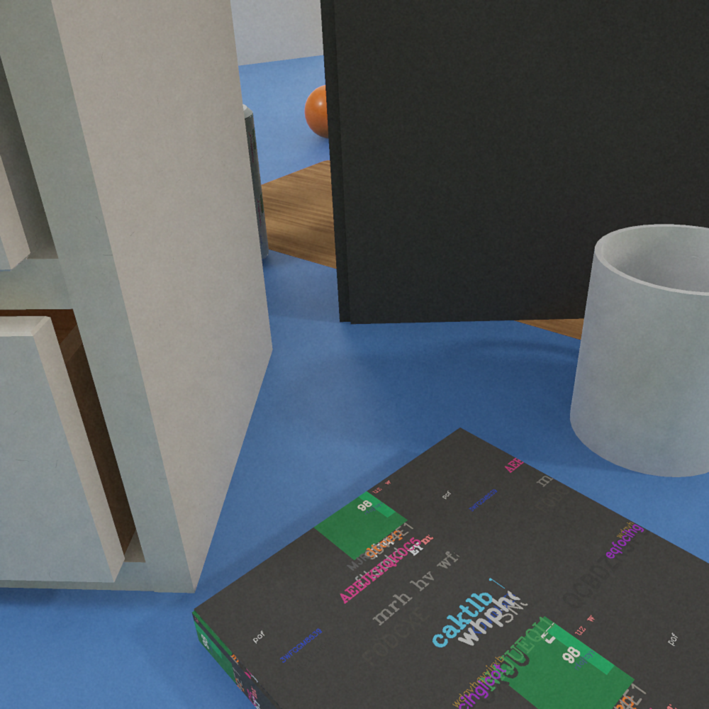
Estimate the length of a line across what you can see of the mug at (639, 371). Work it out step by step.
True size: about 12.3 cm
Edges: (639, 225), (639, 471)
Size in the image = 471 - 225 = 246 px
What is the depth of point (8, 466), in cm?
23.8
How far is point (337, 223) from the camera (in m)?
0.442
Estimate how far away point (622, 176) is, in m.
0.417
